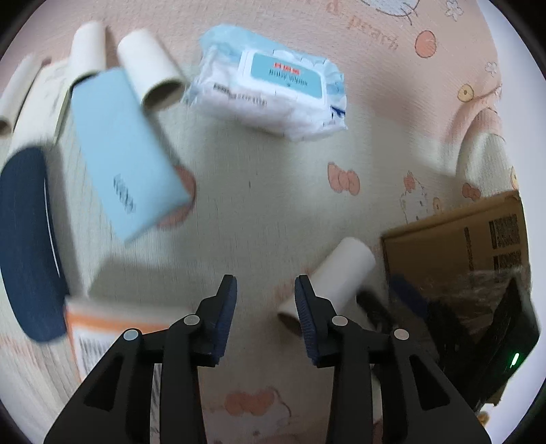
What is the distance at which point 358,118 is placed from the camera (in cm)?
26.7

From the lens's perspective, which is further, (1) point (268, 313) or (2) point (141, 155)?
(1) point (268, 313)

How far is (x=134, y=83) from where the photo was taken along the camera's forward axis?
11.0cm

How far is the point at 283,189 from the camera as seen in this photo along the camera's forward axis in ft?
0.63

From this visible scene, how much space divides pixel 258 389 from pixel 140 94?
26.4 cm

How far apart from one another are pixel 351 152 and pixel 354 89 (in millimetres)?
128

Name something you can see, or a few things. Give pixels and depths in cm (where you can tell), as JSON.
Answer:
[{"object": "light blue box", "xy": [126, 153], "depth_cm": 11.1}, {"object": "cardboard tube", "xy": [338, 273], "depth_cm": 17.8}, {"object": "cardboard box", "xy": [457, 239]}, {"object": "orange box", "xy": [102, 328]}]

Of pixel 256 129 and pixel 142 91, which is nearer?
pixel 142 91

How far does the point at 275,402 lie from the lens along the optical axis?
0.15 meters

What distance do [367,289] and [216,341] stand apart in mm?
201

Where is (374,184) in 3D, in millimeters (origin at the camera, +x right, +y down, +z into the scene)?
(142, -59, 255)

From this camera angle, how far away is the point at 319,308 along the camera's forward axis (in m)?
0.09

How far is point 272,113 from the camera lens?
16.8 centimetres

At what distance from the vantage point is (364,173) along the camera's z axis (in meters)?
0.25

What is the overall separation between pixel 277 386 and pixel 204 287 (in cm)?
11.9

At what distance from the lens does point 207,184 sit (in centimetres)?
16.3

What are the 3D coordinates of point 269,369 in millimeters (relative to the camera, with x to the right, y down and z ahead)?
(0, 126, 156)

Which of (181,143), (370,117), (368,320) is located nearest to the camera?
(181,143)
